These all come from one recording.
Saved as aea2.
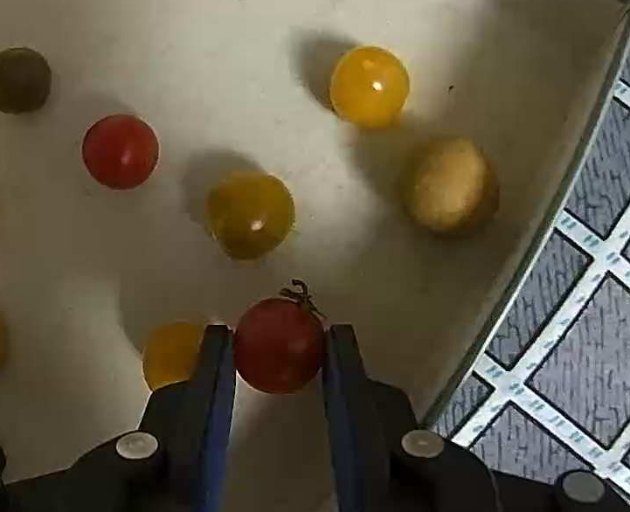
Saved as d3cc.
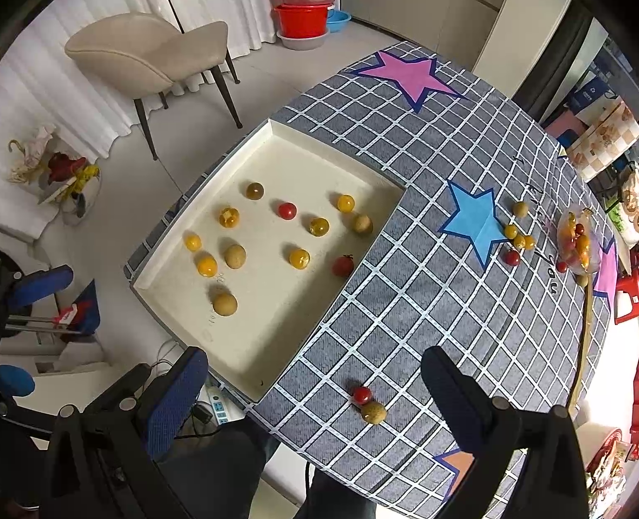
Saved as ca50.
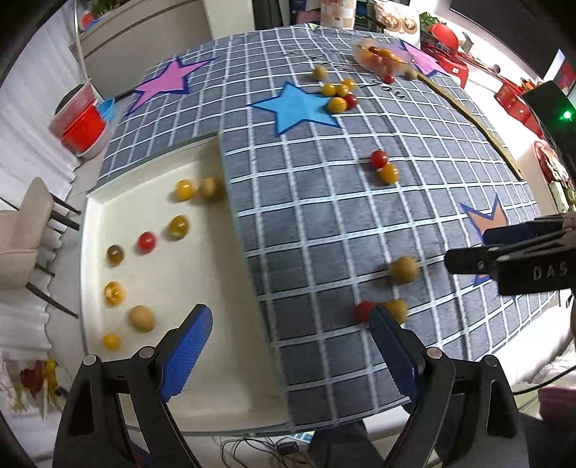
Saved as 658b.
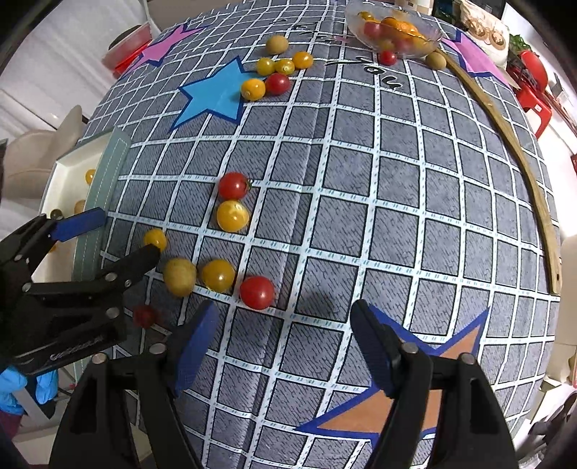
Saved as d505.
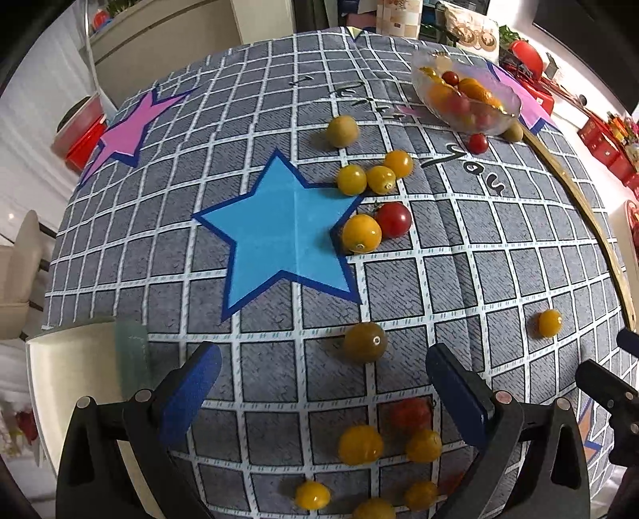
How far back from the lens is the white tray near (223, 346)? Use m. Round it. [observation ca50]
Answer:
0.18 m
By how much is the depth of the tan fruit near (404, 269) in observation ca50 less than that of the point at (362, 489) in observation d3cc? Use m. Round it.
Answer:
0.04 m
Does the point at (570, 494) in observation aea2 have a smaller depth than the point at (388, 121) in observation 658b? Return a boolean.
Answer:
True
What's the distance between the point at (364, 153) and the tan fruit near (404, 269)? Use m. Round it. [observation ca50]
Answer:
0.15 m
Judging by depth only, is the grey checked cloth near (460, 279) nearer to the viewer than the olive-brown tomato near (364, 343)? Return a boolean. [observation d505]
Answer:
False
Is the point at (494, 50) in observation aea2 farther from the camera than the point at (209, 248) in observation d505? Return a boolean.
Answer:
False
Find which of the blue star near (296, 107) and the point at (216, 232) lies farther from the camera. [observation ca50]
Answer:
The blue star near (296, 107)
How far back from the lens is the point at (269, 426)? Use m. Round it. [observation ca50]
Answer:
0.13 m
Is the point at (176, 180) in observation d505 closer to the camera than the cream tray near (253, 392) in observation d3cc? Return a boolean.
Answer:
True
